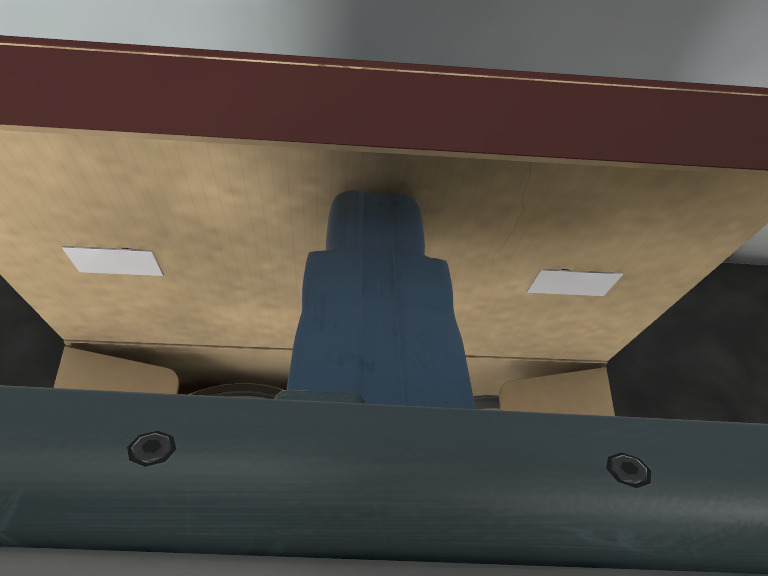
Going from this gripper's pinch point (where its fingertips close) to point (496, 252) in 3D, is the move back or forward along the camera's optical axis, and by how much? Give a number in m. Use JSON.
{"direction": "forward", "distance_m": 0.021}

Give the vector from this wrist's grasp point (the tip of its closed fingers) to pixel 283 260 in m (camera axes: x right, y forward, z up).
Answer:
(-0.026, 0.027, -0.006)

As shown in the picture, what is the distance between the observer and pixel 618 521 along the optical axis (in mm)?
67

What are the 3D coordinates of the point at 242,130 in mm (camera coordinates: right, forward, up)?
(-24, 114, 27)

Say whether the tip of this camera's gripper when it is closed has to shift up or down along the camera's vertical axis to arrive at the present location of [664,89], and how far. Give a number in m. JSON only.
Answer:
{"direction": "up", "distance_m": 0.023}

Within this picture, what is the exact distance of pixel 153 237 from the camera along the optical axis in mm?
179

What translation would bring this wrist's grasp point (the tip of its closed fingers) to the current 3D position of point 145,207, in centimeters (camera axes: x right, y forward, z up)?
(-5.6, 0.2, 0.6)

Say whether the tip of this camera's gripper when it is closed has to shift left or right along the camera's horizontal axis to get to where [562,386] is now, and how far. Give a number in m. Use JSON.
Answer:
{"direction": "right", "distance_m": 0.070}

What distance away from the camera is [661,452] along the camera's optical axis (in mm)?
76

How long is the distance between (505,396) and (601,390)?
0.123ft

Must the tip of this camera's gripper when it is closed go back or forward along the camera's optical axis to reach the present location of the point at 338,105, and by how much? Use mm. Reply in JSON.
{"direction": "back", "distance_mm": 45}

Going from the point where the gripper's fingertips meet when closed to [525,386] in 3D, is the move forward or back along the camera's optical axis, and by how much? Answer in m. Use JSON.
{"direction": "forward", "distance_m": 0.093}

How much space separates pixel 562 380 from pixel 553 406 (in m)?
0.012

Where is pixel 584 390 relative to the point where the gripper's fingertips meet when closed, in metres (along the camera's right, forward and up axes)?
(0.078, 0.094, -0.053)

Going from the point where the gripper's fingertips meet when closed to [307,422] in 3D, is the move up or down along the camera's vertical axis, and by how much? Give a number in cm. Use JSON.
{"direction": "down", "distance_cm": 2.9}

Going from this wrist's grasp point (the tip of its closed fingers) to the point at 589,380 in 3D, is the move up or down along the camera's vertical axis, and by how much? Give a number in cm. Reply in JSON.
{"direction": "down", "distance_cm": 4.9}

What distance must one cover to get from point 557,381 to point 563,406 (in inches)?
0.39

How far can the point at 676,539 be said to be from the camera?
0.066 meters

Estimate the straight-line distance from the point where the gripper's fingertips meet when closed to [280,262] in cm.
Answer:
3.9

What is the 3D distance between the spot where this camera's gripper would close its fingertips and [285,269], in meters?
0.042
